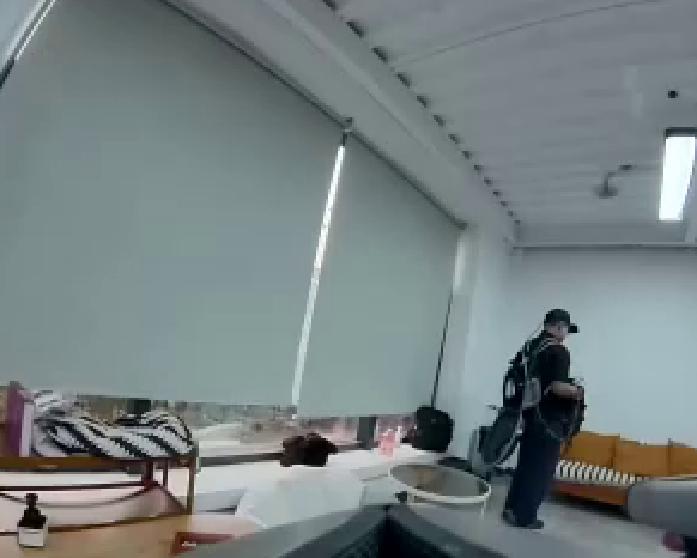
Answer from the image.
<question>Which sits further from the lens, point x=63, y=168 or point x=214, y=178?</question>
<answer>point x=214, y=178</answer>
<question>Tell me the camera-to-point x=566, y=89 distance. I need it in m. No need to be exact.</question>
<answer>2.0</answer>
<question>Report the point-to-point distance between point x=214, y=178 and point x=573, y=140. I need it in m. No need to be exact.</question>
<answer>2.5</answer>
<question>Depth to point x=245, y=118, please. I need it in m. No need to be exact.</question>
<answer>1.8</answer>
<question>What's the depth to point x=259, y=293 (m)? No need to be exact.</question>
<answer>1.9</answer>
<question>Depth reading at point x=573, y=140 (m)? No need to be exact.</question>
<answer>2.4</answer>
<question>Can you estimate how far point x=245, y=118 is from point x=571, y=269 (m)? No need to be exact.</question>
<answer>3.6</answer>
